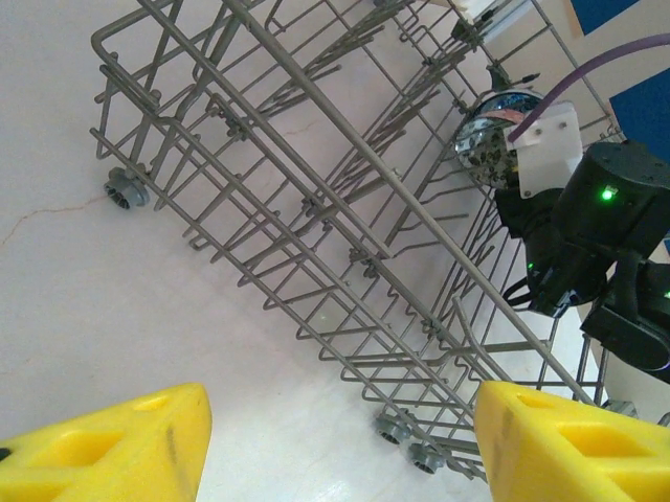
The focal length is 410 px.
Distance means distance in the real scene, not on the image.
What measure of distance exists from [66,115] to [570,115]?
420 mm

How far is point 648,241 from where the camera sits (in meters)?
0.278

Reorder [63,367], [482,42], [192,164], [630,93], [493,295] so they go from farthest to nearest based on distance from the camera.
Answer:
[630,93], [482,42], [192,164], [63,367], [493,295]

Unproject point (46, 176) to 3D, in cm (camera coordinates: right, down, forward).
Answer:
(-22.4, -5.8, 31.6)

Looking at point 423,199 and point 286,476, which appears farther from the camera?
point 423,199

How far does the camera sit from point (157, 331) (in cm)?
33.1

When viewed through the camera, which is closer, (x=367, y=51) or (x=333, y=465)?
(x=333, y=465)

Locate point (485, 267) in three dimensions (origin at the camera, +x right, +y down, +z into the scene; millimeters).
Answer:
(196, 22, 540)

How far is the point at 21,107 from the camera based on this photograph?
31.8cm

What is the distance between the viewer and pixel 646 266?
1.026 feet

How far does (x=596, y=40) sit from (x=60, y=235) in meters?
0.780

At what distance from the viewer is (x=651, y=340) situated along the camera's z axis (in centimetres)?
27.7

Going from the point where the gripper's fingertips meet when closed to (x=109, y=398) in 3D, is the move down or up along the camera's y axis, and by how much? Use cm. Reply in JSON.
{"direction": "down", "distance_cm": 7.5}

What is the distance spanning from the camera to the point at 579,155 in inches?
14.08

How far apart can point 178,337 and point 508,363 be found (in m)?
0.423

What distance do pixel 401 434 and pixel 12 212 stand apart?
1.255 feet

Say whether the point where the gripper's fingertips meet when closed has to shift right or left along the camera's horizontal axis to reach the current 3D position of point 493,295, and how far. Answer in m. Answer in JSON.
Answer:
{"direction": "right", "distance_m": 0.074}

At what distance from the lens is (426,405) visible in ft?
1.409

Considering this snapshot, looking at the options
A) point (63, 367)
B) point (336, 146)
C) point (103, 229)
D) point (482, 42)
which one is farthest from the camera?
point (482, 42)

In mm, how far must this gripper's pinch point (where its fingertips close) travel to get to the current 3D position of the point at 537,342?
150

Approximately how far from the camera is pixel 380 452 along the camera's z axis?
16.23 inches

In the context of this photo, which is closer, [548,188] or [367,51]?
[548,188]

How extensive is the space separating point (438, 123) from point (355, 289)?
0.883 ft

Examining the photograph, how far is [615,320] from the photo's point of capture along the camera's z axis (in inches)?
11.40

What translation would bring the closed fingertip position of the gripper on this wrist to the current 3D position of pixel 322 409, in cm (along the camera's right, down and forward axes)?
(-1.4, 11.7, 29.7)

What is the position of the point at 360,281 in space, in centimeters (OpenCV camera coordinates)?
(2.6, 3.3, 43.1)

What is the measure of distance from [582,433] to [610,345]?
0.917 feet
